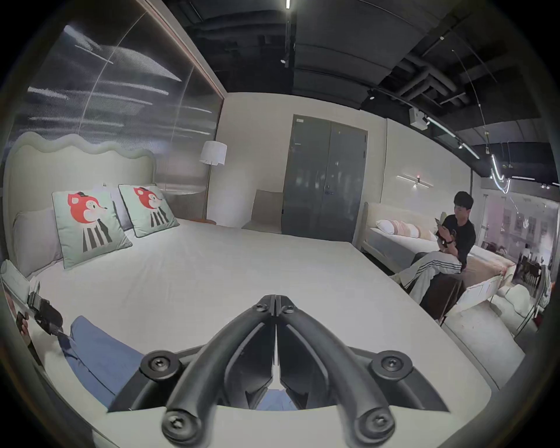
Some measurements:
Which sits closer to the camera, the point at (346,339) or the point at (364,181), in this frame? The point at (346,339) is nearer.
Which sits closer to the camera, the point at (213,235) or the point at (206,93), in this frame? The point at (213,235) is nearer.
Which sits closer to the camera, the point at (386,235) or the point at (143,248), in this frame? The point at (143,248) is nearer.
How far from the camera would you say the point at (385,328) is (millimeters)? About 382 millimetres.
Between the point at (143,248) and the point at (386,235), what's the distance (millimeters)? Close to 2762 millimetres.
